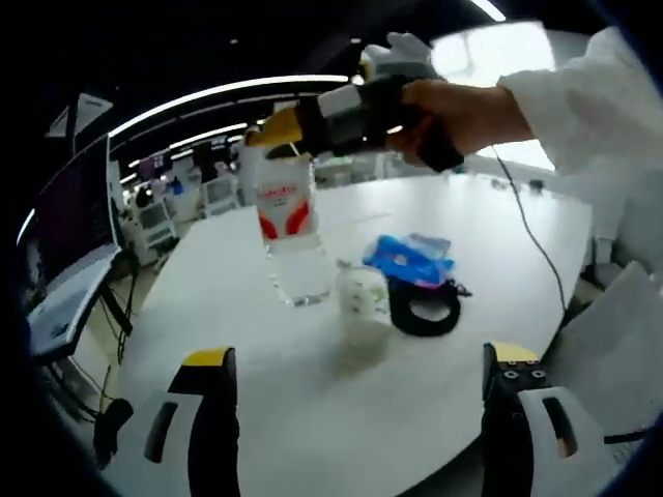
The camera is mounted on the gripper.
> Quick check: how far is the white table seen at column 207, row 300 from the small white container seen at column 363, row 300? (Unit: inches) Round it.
12in
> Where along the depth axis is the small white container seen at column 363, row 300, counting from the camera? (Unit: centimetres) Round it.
24cm
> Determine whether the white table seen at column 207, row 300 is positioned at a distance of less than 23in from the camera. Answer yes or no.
Yes
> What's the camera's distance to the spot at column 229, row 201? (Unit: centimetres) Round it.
239cm
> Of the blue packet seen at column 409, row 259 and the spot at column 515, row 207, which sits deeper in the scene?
The spot at column 515, row 207
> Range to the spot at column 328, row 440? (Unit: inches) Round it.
6in
